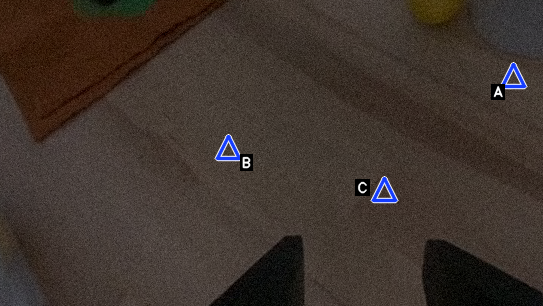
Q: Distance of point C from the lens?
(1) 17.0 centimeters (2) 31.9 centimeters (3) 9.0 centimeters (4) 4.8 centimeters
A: (2)
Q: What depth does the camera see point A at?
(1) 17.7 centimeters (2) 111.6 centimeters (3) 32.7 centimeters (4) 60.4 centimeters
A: (3)
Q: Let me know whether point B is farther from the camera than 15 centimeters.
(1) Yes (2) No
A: (1)
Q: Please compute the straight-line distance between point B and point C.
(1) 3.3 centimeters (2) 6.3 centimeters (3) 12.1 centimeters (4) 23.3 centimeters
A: (3)
